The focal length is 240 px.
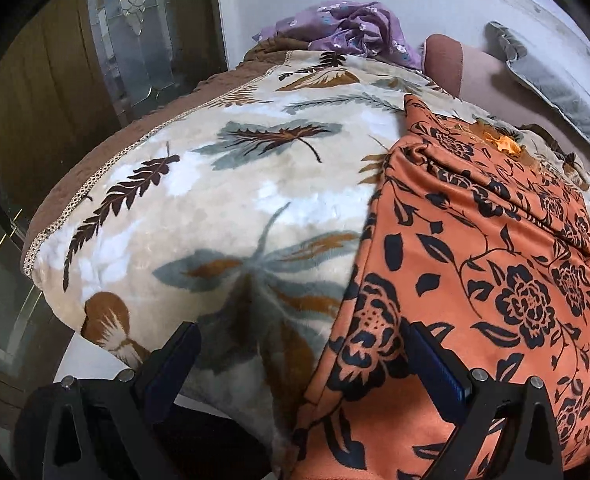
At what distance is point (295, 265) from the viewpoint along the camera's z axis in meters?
0.144

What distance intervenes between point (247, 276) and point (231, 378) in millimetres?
62

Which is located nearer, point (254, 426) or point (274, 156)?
point (254, 426)

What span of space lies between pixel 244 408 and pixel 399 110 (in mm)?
446

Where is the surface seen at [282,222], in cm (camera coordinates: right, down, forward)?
(-0.9, -1.2, 17.0)

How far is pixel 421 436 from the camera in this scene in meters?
0.081

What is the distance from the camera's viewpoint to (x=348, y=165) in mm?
213

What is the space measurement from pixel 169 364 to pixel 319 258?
10.0 centimetres

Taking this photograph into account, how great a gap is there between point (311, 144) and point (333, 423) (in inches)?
8.97

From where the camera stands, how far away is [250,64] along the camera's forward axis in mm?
500

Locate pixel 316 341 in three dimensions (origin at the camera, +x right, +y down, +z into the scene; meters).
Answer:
(0.011, 0.050, 0.111)

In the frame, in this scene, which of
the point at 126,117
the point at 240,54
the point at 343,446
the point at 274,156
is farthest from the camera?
the point at 240,54

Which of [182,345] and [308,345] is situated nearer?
[182,345]

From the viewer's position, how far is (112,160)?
0.255 meters

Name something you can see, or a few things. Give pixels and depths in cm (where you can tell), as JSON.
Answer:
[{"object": "purple garment", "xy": [349, 28]}, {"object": "glass-panelled door", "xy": [137, 56]}, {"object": "cream leaf-patterned blanket", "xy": [223, 205], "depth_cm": 18.1}, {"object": "brown bolster", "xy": [458, 64]}]

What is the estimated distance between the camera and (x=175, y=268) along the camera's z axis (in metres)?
0.153

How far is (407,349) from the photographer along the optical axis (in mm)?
95

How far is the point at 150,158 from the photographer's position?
241mm
